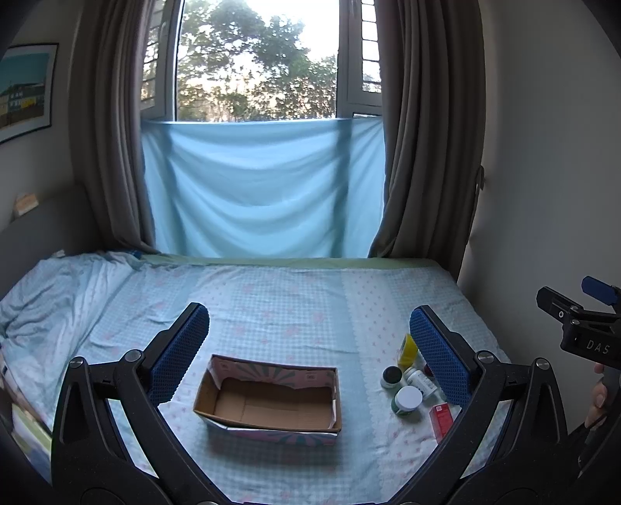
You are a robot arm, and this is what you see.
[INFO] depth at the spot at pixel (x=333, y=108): 40.2 in
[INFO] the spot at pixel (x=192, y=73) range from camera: 35.2 in
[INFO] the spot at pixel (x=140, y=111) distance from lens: 35.9 in
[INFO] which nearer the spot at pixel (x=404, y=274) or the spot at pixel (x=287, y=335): The spot at pixel (x=287, y=335)
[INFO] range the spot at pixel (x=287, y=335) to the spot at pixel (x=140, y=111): 51.9 in
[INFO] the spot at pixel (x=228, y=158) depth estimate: 42.0 in
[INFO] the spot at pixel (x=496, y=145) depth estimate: 29.3 in
